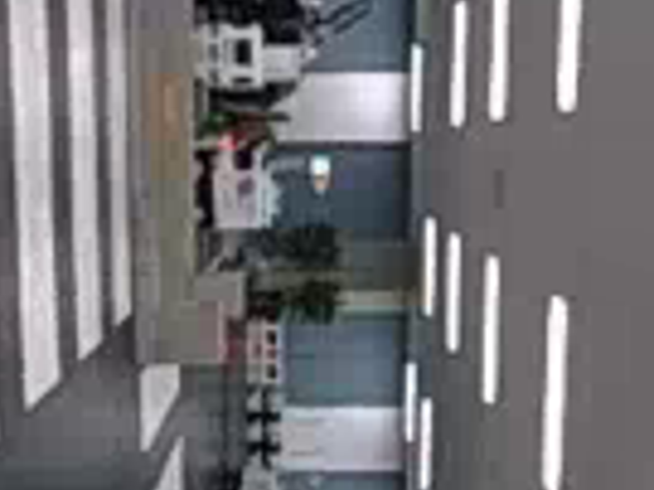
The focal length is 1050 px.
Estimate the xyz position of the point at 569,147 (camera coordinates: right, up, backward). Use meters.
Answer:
(1.450, 0.573, -6.463)

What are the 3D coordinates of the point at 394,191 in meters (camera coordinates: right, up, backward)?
(0.778, 0.604, -12.486)

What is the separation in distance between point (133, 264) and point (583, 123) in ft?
9.341

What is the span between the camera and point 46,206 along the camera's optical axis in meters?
4.372

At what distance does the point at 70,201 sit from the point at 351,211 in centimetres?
782.2

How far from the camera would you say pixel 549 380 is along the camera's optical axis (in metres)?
6.635

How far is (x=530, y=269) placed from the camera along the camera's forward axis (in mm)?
7375

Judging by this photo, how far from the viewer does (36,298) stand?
4.231 meters

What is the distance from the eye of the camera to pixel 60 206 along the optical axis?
15.174ft

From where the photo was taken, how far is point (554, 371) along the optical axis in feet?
21.443

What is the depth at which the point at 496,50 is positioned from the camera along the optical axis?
8632 millimetres

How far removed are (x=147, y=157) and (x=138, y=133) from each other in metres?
0.252

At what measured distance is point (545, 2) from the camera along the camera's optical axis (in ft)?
23.319

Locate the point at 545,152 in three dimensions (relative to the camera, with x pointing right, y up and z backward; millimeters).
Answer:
(1418, 591, -7022)

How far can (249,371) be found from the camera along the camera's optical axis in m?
12.645
